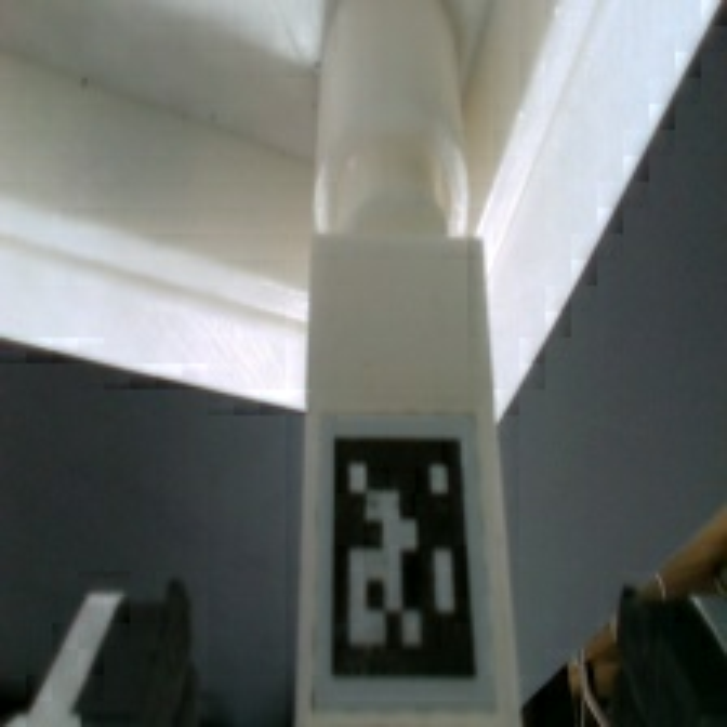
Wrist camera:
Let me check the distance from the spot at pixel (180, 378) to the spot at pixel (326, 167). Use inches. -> 2.2
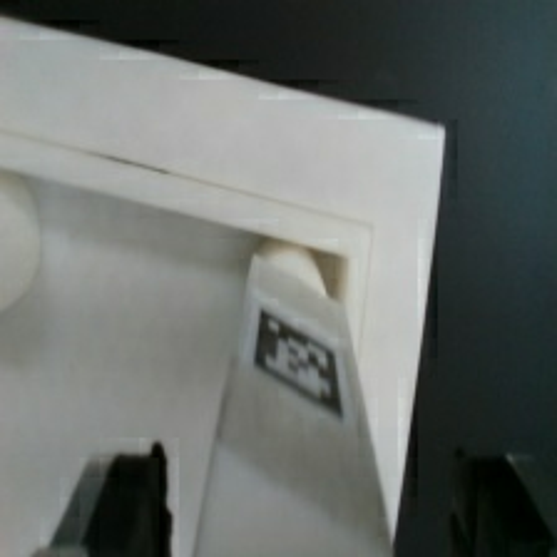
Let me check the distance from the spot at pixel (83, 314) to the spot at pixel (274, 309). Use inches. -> 3.8
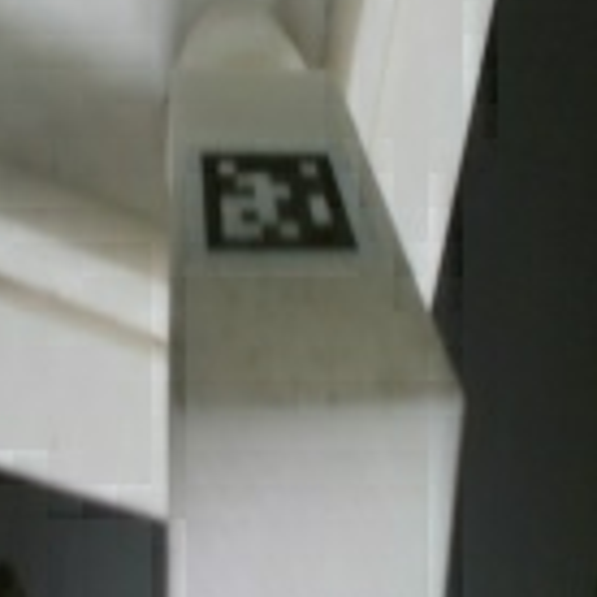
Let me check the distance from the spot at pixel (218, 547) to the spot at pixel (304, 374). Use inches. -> 0.5
